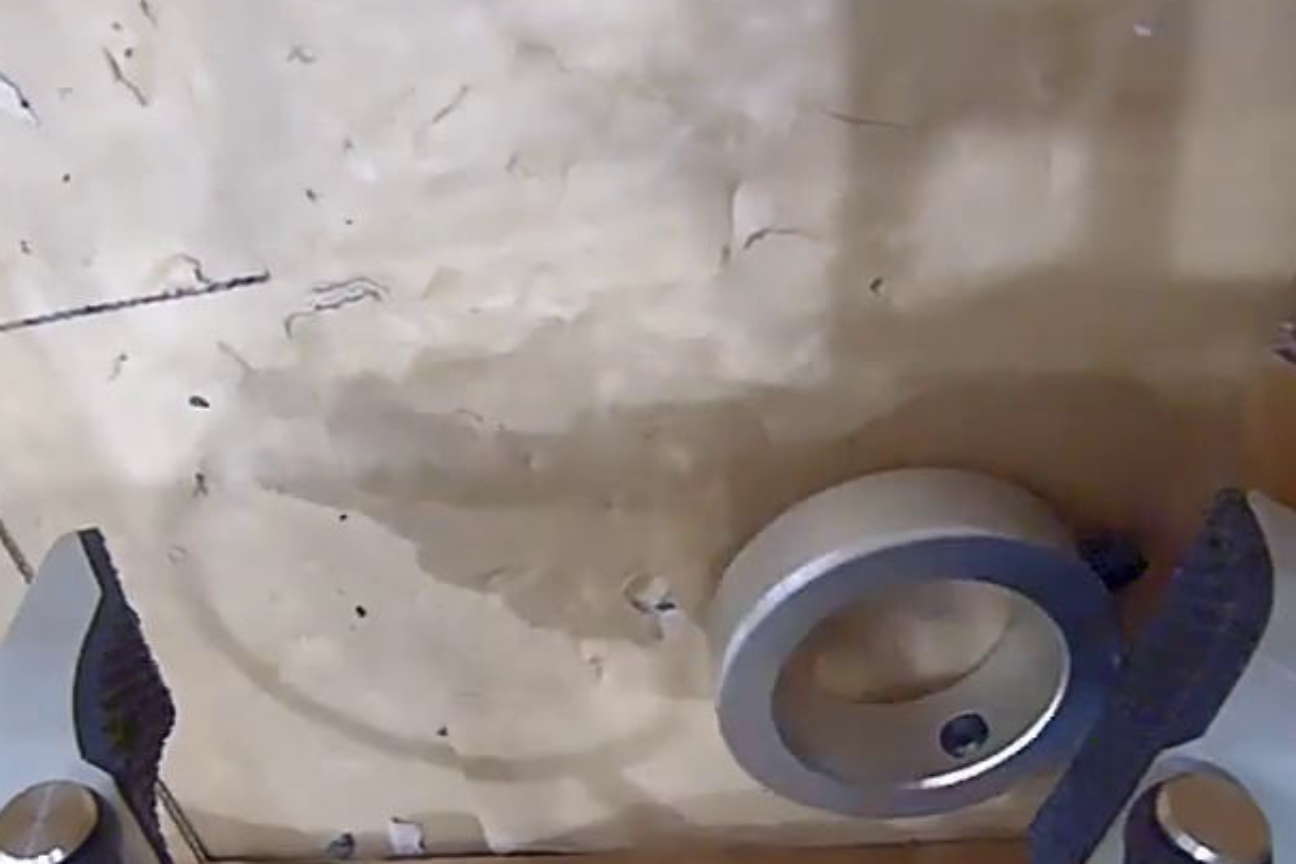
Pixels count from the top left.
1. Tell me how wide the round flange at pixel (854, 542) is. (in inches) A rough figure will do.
2 inches.
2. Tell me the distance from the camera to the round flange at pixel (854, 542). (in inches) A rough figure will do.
5 inches.
